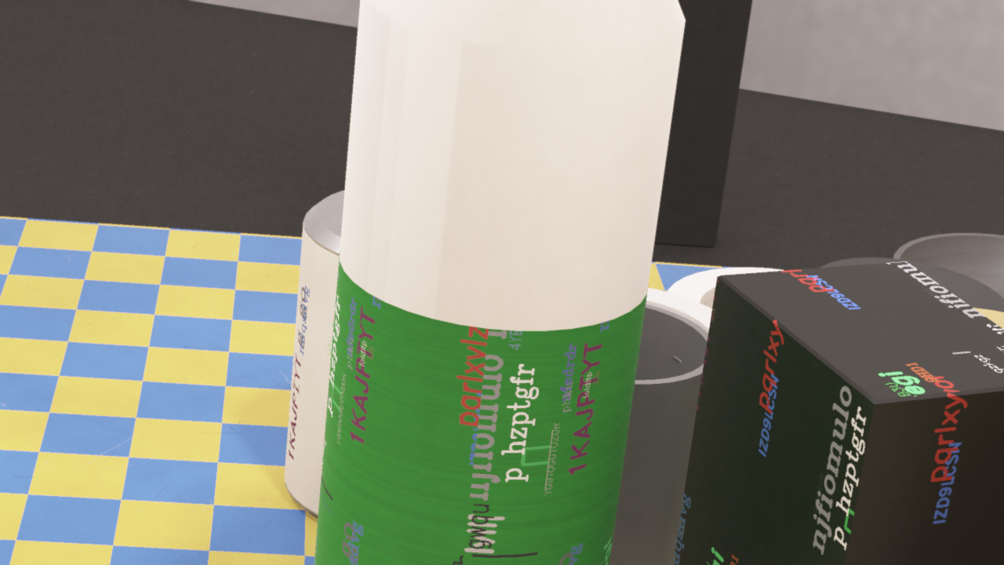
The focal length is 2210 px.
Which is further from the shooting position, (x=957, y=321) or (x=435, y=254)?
(x=957, y=321)

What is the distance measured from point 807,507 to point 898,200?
3291 mm

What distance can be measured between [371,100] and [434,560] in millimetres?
130

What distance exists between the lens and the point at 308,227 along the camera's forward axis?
77.0 centimetres

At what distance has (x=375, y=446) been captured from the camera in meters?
0.611

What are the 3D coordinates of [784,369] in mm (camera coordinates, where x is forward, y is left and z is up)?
(608, -78, -24)

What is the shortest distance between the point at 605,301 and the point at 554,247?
1.02 inches

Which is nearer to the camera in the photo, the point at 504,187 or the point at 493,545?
the point at 504,187

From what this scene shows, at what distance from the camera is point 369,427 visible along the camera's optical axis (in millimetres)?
610

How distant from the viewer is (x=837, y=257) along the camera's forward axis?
11.624ft

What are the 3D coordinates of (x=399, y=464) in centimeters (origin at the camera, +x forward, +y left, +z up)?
(60.7, 2.8, -5.0)

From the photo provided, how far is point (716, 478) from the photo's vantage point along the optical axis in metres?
0.648

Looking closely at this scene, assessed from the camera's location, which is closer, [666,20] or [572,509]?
[666,20]

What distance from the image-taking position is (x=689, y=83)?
11.187 ft

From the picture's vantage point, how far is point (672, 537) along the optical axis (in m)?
0.745

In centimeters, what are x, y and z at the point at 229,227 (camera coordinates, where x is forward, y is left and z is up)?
(338.9, 41.8, 8.4)

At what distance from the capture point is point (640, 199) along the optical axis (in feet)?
1.942

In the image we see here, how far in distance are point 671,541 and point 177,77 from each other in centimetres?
339.7

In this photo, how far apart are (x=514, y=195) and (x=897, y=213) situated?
327.1 centimetres

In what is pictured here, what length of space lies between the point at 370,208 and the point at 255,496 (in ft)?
0.803

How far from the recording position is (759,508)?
2.053 feet
